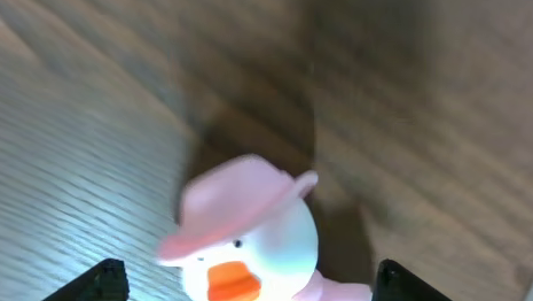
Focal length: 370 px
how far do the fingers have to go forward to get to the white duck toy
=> Approximately 1.9 cm.
